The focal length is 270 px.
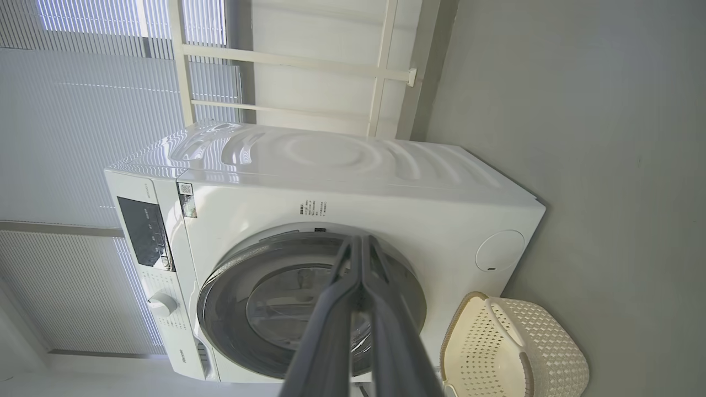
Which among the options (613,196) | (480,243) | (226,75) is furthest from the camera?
(226,75)

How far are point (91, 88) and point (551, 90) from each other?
157.0 cm

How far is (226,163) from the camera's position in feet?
1.59

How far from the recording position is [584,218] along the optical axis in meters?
0.45

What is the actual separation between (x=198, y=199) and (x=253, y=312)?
0.903 feet

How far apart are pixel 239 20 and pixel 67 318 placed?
2.13m

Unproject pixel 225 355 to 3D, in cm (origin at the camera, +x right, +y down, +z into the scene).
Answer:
(-26.4, 33.2, 55.6)

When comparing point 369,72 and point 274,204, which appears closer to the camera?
point 274,204

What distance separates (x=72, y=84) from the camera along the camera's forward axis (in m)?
1.05

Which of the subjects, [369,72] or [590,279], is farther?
[369,72]

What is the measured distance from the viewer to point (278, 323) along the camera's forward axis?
2.003ft

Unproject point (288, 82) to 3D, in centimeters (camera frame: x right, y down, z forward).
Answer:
(-24.9, -43.6, 104.4)

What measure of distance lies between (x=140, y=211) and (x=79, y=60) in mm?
1076

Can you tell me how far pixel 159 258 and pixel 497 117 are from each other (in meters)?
0.82

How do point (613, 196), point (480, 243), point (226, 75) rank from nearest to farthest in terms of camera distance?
point (613, 196) < point (480, 243) < point (226, 75)

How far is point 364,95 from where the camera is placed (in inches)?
42.78

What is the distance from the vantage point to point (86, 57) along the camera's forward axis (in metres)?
1.01

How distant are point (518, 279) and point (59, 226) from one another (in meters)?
2.02

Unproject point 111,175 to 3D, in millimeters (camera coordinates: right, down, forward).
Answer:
(-385, -34, 423)

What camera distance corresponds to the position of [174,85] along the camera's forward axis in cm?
108.0

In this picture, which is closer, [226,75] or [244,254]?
[244,254]

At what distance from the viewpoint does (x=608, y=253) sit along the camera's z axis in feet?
1.33

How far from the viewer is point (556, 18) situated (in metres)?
0.52
